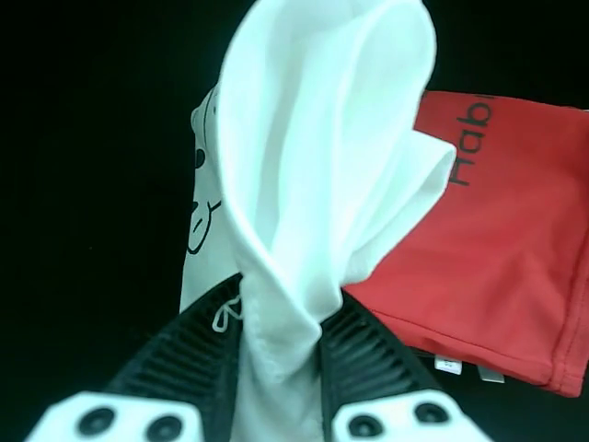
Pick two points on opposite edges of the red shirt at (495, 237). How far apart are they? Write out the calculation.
Actual size ≈ 15.1 cm
Opposite edges: (456, 359), (540, 103)
Size in pixels = √((540 − 456)² + (359 − 103)²) = 269 px
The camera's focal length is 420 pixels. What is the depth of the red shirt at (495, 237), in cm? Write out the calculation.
Distance = focal length × actual size / size in pixels = 420 × 15.1 / 269 = 23.6 cm
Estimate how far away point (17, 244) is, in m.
0.270
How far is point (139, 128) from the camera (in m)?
0.280
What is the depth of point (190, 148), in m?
0.279
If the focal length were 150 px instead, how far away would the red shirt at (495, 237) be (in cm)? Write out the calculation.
Distance = focal length × actual size / size in pixels = 150 × 15.1 / 269 = 8.4 cm
